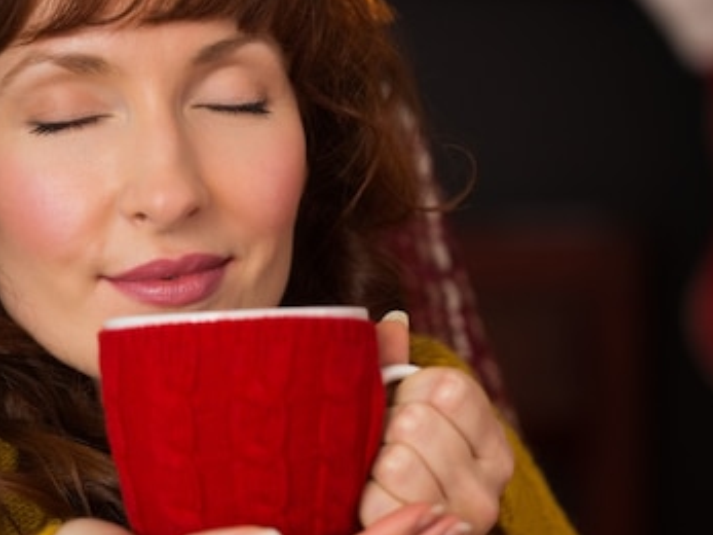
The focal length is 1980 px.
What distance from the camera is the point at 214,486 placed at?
0.87 meters

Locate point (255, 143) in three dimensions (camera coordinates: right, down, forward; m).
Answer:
(-0.05, -0.07, 1.07)

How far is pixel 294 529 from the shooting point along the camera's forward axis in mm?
882

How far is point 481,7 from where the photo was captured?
3.21 metres

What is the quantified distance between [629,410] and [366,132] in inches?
78.2

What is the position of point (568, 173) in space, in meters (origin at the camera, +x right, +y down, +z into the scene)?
(0.35, -0.15, 3.24)

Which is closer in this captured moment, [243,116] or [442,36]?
[243,116]

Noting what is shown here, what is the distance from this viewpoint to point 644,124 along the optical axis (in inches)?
128

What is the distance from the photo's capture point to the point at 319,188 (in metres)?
1.31

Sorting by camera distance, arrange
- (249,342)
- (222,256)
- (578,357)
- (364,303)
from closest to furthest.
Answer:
1. (249,342)
2. (222,256)
3. (364,303)
4. (578,357)

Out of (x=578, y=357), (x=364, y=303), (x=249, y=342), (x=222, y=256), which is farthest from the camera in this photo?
(x=578, y=357)

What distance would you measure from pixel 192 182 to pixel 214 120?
0.05 m

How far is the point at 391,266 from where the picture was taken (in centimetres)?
133

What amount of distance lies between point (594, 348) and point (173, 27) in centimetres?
221

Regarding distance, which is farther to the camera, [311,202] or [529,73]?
[529,73]

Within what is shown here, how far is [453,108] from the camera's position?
3195mm

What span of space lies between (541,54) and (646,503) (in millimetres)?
751

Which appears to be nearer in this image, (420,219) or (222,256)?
(222,256)

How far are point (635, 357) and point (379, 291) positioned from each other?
1.92 metres

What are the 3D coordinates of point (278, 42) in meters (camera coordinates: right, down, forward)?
(-0.04, -0.13, 1.11)

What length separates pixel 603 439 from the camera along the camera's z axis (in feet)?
10.5

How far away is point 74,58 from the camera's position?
3.39ft

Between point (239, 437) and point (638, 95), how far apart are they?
96.9 inches
